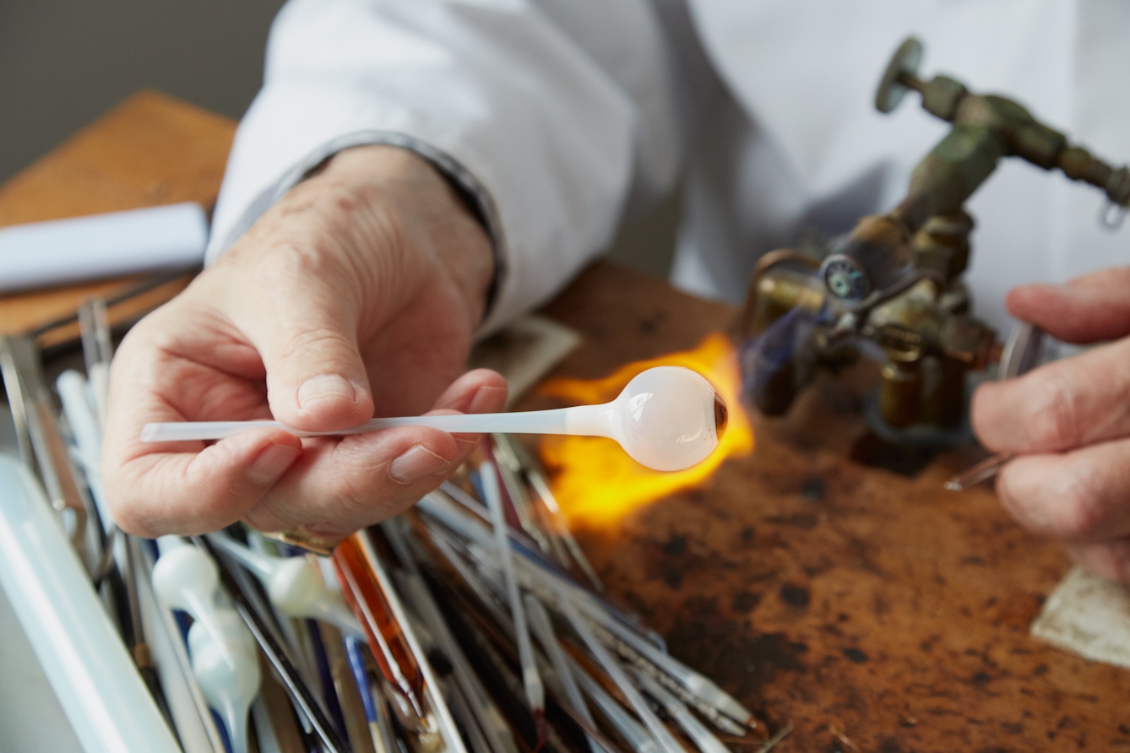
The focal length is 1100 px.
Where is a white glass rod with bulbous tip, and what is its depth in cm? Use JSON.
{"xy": [629, 420], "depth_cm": 33.1}
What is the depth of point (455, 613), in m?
0.429
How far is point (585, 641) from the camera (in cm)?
42.2
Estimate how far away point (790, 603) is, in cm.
45.6
